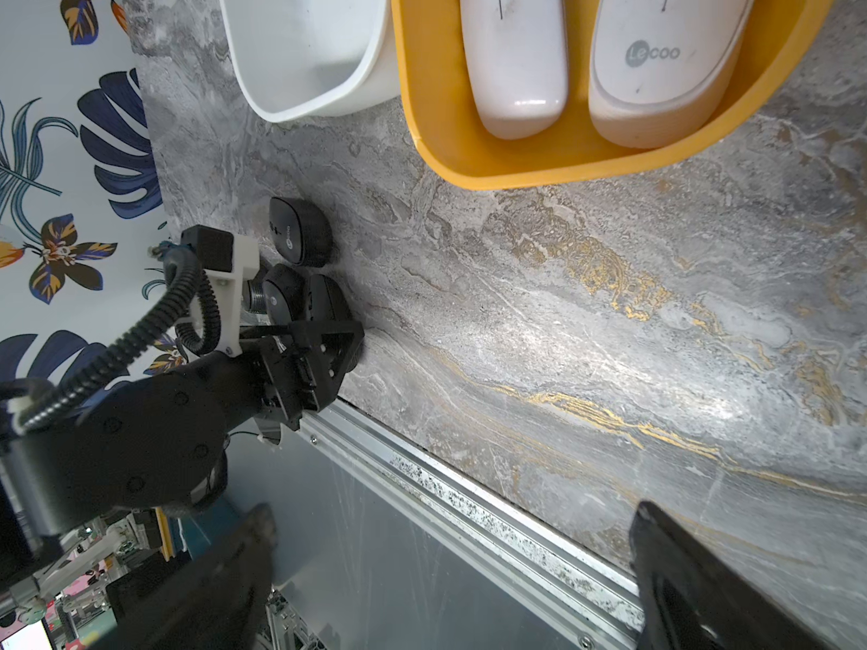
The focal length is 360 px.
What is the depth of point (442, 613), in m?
0.40
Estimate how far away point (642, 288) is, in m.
0.21
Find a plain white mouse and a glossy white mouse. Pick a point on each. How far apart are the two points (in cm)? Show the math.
Plain white mouse: pixel (514, 34), depth ≈ 17.9 cm
Glossy white mouse: pixel (666, 46), depth ≈ 14.5 cm
Gap across the image ≈ 6.2 cm
Depth gap = 17.9 - 14.5 = 3.4 cm
Distance = √(gap across the image² + depth gap²) = √(6.2² + 3.4²) = 7.1 cm
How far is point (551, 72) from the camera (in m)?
0.18
